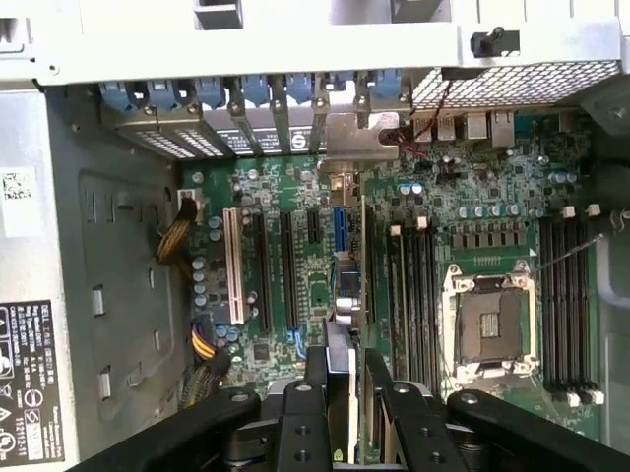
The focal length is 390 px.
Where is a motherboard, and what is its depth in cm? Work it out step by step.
Location: (420, 251)
Edges: (191, 284), (593, 276)
Size in pixels = √((593 − 191)² + (284 − 276)²) = 402 px
Physical size ≈ 31.8 cm
Depth = focal length × physical size / size in pixels = 390 × 31.8 / 402 = 30.9 cm
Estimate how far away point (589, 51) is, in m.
0.149
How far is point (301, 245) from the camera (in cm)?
29.7
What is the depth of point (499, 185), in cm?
30.3
